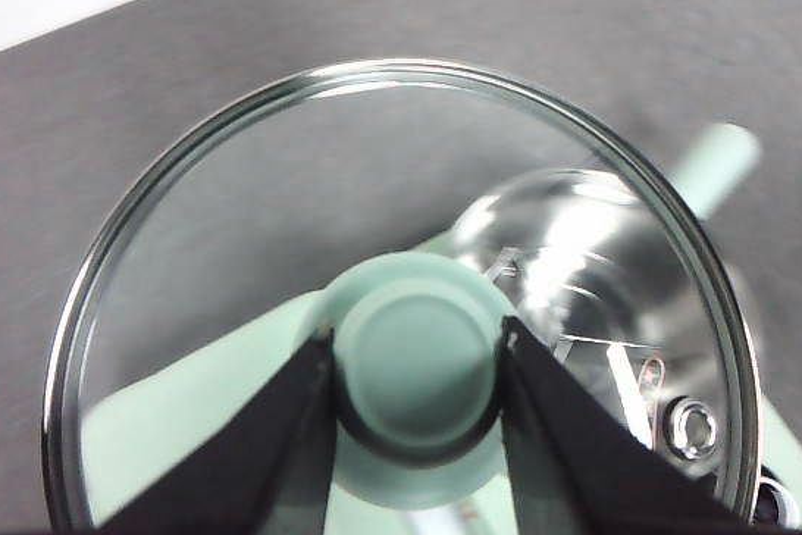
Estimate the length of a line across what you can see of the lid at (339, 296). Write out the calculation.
Physical size ~ 15.2 cm
Opposite edges: (71, 296), (732, 296)
Size in pixels = 732 - 71 = 661 px
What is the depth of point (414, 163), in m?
0.508
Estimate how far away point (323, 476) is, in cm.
10.9
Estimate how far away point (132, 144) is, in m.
0.505
